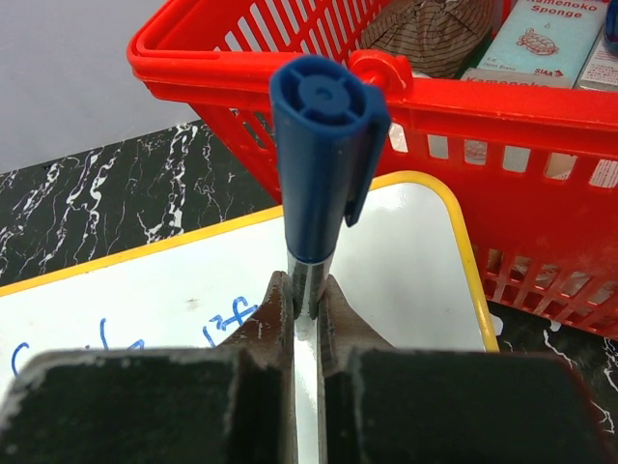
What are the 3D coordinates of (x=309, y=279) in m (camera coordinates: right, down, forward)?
(-0.001, 0.011, 0.094)

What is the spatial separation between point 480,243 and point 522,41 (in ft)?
0.634

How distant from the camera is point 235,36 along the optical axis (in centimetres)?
24.6

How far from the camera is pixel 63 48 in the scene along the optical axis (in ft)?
1.519

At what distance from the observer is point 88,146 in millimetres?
602

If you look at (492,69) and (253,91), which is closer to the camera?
(253,91)

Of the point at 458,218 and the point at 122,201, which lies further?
the point at 122,201

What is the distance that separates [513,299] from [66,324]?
303mm

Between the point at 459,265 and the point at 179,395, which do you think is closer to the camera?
the point at 179,395

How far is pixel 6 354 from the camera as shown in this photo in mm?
235

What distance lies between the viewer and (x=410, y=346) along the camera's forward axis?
0.179 metres

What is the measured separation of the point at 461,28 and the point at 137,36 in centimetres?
24.2

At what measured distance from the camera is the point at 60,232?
522 mm

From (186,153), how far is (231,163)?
0.083 m

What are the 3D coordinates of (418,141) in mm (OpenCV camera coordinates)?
(46, -41, 166)

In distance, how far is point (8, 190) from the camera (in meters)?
0.613

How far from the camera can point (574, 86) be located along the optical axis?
0.937ft

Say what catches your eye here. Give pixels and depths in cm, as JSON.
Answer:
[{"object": "blue-capped marker", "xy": [323, 145], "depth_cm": 4.8}]
